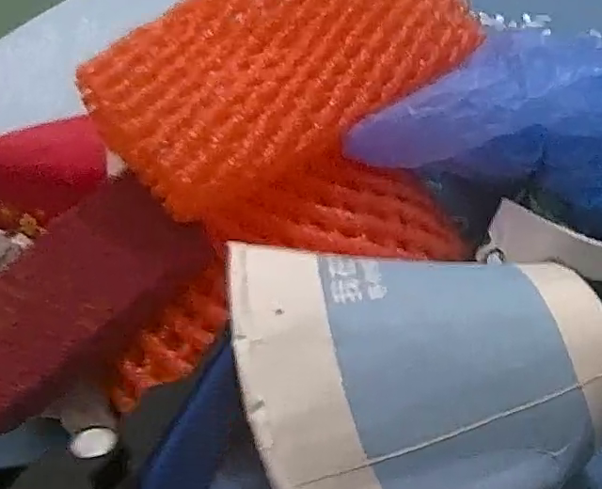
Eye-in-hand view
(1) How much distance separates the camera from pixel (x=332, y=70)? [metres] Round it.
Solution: Maybe 0.17 metres.
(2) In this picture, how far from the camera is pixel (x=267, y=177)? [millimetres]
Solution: About 152 millimetres from the camera.
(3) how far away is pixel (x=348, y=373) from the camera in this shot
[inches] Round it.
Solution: It's about 4 inches away.
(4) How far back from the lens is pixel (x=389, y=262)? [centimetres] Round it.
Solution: About 13 centimetres.
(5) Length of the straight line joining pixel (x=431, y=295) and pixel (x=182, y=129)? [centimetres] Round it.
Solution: Somewhere around 7 centimetres.
